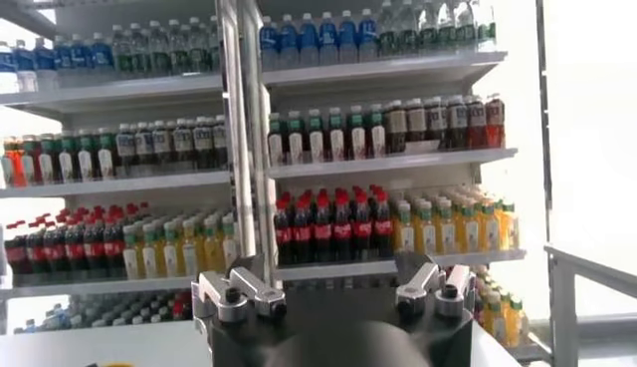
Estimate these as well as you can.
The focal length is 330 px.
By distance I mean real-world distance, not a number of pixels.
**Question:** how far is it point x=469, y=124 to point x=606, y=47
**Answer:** 1.06 meters.

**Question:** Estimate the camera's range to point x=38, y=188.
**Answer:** 1.17 meters.

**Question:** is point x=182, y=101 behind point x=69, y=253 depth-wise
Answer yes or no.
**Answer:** Yes.

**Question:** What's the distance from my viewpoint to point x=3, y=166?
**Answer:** 1.20 meters.

